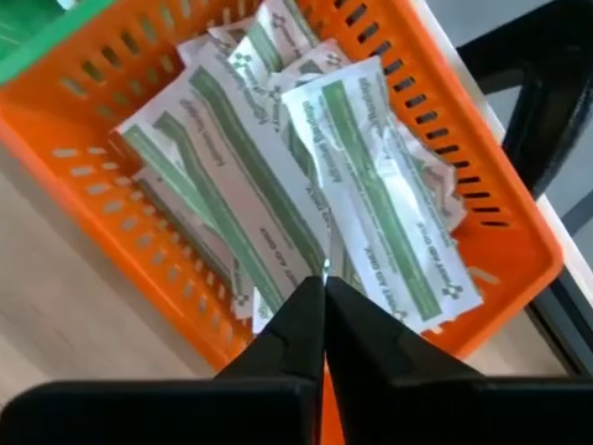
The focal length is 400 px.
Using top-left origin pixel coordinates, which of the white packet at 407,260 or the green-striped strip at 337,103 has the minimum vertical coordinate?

The green-striped strip.

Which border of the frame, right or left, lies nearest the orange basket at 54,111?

Left.

